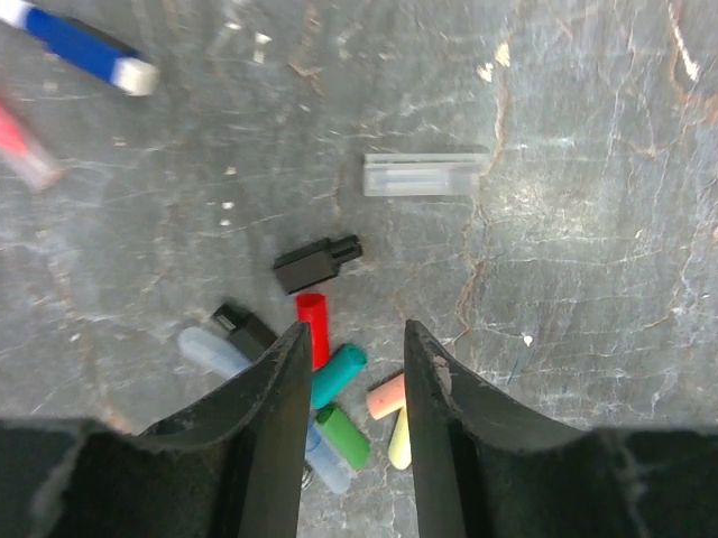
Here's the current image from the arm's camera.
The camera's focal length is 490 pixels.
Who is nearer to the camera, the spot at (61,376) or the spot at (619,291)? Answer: The spot at (619,291).
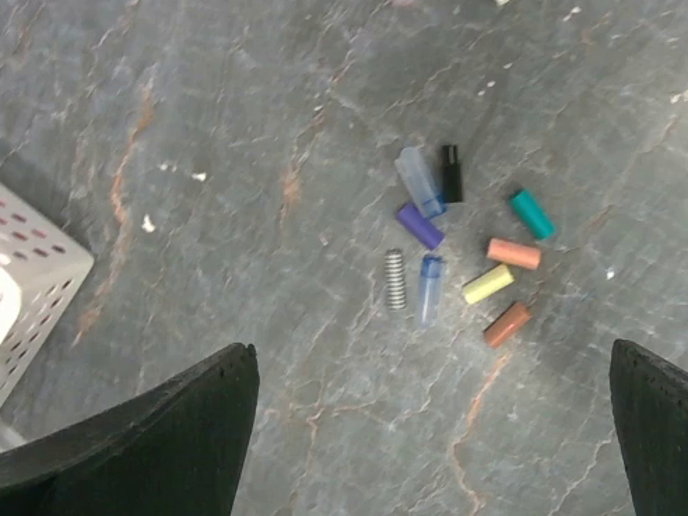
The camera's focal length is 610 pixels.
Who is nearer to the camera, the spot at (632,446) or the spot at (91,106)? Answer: The spot at (632,446).
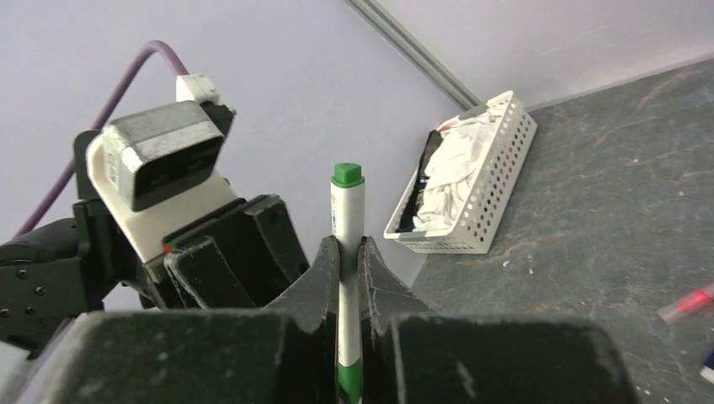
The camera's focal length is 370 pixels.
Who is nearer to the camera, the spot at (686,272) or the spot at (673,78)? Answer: The spot at (686,272).
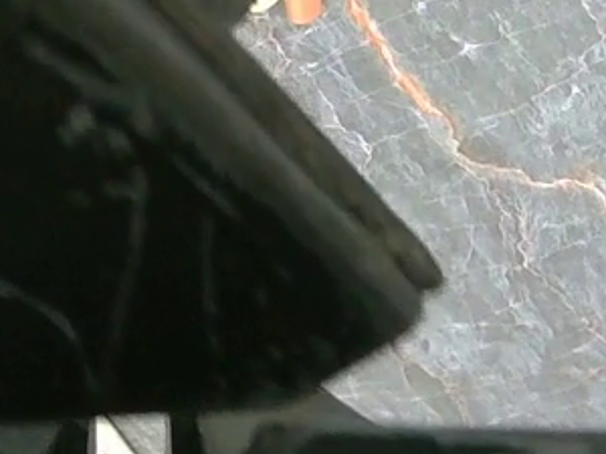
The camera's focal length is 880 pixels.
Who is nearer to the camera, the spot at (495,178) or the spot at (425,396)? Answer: The spot at (495,178).
